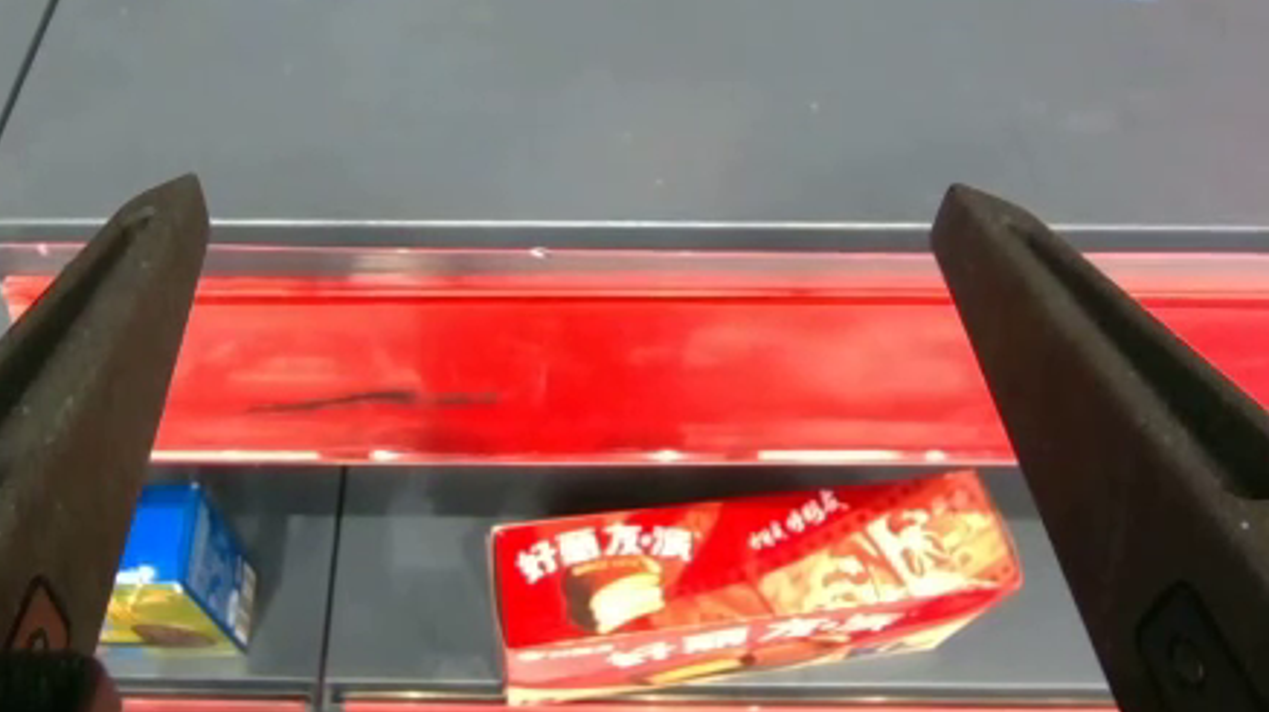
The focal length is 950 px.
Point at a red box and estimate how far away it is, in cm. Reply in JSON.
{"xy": [672, 594], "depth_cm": 42.9}
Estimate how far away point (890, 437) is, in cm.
18.7
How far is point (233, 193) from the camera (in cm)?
17.9
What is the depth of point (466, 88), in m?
0.194
